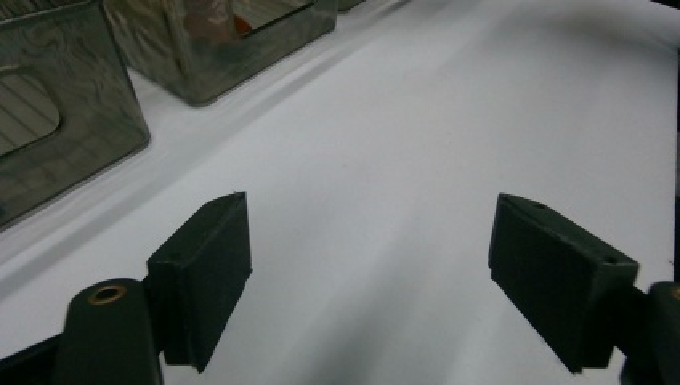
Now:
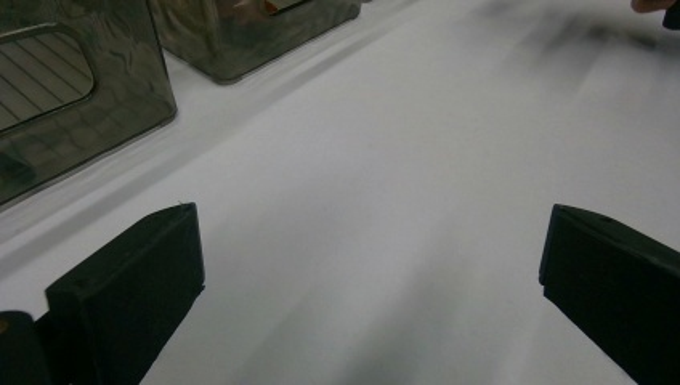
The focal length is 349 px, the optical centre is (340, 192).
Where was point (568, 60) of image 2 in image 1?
[540, 66]
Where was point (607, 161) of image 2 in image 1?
[577, 167]
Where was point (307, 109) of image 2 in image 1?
[282, 128]
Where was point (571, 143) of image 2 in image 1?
[543, 151]
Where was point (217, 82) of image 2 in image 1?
[191, 105]
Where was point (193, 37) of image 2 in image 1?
[165, 61]
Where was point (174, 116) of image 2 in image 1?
[147, 142]
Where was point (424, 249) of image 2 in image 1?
[398, 266]
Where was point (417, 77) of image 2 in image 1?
[392, 90]
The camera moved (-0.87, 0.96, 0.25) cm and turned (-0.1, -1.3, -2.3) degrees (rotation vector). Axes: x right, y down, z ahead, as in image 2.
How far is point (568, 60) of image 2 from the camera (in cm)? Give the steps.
In image 1: (540, 66)
Lens distortion: small
Corrected for the turn = (540, 66) rotated by (0.1, 1.3, 2.3) degrees = (556, 72)
Disparity in x = 556 - 568 = -12 px
Pixels from centre = 556 - 340 = 216 px
Depth = (focal length · move right - pixels from centre · move ahead) / disparity = (349 · (-0.87) - 216 · 0.25) / (-12) = (-303.63 - 54) / (-12) = -357.63 / (-12) = 29.8 cm
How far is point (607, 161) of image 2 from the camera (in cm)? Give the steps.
In image 1: (577, 167)
Lens distortion: small
Corrected for the turn = (577, 167) rotated by (0.1, 1.3, 2.3) degrees = (590, 176)
Disparity in x = 590 - 607 = -17 px
Pixels from centre = 590 - 340 = 250 px
Depth = (focal length · move right - pixels from centre · move ahead) / disparity = (349 · (-0.87) - 250 · 0.25) / (-17) = (-303.63 - 62.5) / (-17) = -366.13 / (-17) = 21.5 cm
